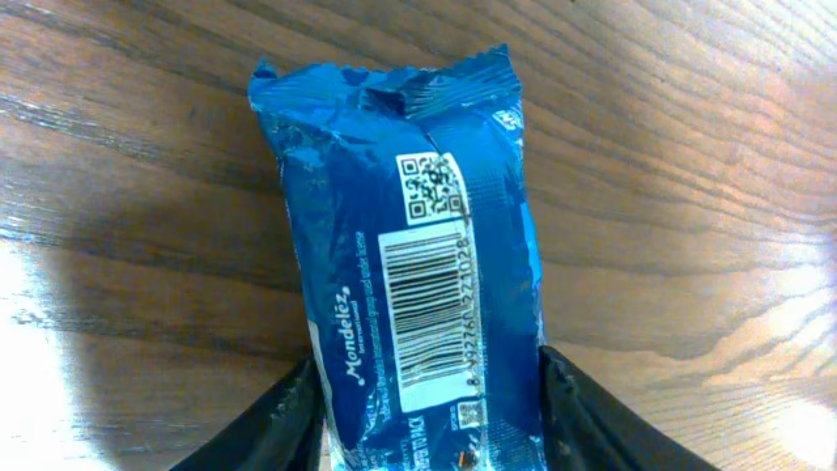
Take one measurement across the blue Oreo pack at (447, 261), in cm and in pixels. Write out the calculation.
True size ≈ 4.4 cm
Endpoints: (302, 278), (536, 251)
Apparent size = √((536 − 302)² + (278 − 251)²) = 236 px
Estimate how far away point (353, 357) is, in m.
0.073
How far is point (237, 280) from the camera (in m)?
0.086
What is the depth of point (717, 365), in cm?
19.8
